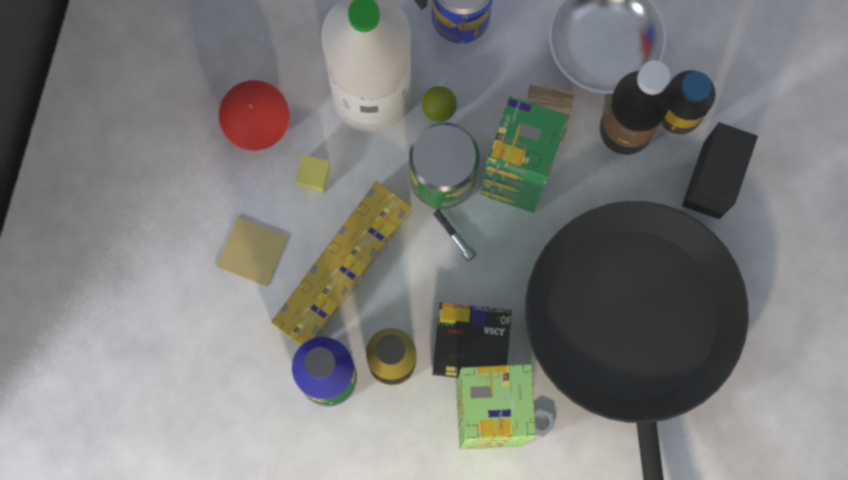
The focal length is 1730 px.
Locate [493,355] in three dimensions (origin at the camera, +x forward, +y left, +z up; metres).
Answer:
(1.853, -0.075, -0.124)

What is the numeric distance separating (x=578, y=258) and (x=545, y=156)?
0.700 feet

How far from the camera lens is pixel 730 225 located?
1.906 meters

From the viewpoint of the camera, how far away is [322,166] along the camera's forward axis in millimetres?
1883

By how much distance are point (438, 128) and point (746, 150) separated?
325 mm

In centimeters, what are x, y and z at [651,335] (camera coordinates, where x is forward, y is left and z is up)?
(188.2, -24.8, -10.4)

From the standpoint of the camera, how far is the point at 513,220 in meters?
1.906

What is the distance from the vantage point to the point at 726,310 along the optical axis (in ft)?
6.144

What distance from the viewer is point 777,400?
187.5 centimetres

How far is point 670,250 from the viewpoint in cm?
189.7

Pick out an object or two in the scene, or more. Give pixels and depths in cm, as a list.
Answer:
- box (495, 406): 165.5 cm

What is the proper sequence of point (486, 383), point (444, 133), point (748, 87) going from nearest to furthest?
point (486, 383) < point (444, 133) < point (748, 87)

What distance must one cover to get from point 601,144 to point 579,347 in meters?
0.229

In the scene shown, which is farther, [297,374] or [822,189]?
[822,189]

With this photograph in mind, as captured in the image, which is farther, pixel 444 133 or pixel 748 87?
pixel 748 87

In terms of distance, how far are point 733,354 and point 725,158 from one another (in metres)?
0.210

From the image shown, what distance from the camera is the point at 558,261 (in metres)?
1.884

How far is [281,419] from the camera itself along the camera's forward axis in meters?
1.869
